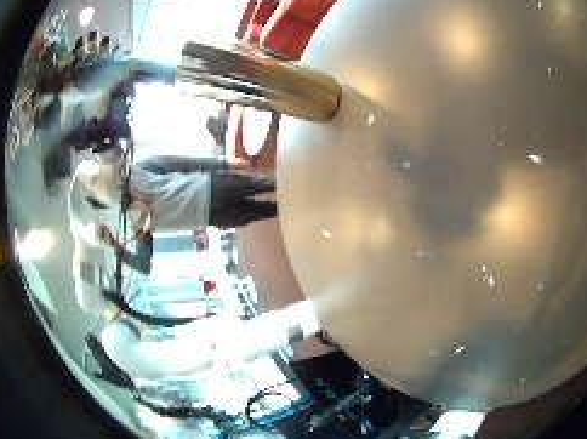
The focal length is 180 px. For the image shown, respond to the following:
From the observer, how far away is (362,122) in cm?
24.7

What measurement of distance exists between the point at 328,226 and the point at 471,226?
249mm

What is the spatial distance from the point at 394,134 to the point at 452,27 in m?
0.177

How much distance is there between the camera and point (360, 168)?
0.883 feet

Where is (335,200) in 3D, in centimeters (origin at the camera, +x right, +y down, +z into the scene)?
(7.8, -3.4, 33.1)

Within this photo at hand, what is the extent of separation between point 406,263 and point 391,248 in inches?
1.16

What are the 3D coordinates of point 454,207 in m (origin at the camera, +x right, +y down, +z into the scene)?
(0.179, -0.002, 0.156)

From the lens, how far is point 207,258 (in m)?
4.772

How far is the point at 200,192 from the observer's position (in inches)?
39.33

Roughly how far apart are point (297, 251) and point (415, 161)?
36.5cm

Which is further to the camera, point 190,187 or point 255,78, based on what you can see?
point 190,187

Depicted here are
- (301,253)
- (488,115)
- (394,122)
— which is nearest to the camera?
(488,115)

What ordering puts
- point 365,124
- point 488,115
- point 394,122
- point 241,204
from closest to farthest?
1. point 488,115
2. point 394,122
3. point 365,124
4. point 241,204

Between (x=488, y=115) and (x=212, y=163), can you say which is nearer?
(x=488, y=115)

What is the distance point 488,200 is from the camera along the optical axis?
0.395 ft

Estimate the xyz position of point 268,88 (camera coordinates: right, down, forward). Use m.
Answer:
(-0.047, -0.192, 0.229)

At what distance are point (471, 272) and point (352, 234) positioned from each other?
191mm

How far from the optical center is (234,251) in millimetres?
5162

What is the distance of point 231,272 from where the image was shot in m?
5.151

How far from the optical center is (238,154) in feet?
8.511

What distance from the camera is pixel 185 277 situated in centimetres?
425.6

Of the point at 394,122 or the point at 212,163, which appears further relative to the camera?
the point at 212,163

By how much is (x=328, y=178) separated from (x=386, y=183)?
0.427 feet
